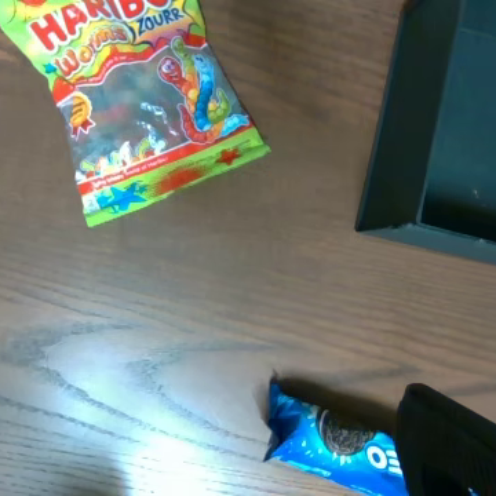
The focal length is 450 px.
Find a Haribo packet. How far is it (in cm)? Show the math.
Pixel: (163, 132)
Endpoints: (58, 108), (205, 42)
Span in pixels = sqrt((205 - 58)^2 + (108 - 42)^2) = 161 px
Real span ≈ 11.6 cm
Distance = focal length * real span / span in pixels = 450 * 11.6 / 161 = 32.4 cm
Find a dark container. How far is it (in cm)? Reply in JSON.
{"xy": [493, 188], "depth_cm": 34.7}
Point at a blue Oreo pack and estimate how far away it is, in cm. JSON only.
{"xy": [346, 453], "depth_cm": 30.2}
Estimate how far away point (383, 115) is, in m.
0.34
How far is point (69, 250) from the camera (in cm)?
33.7
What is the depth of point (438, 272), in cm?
34.8
